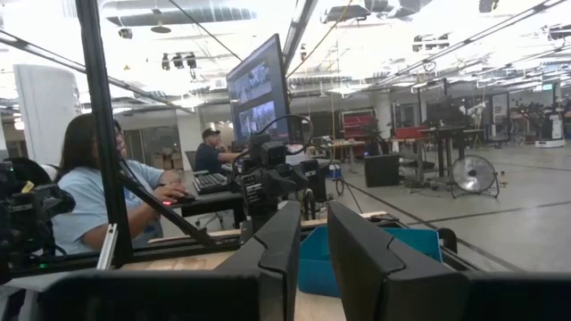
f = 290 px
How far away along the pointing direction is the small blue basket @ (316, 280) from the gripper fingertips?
Approximately 12.1 inches.
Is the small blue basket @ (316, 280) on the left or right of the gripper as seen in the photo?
That's right.
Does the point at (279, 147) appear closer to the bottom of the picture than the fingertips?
No.
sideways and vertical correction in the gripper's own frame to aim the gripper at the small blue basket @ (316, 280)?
It's 1.6 inches to the right and 12.5 inches down.
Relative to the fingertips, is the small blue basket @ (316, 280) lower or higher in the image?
The small blue basket @ (316, 280) is lower in the image.
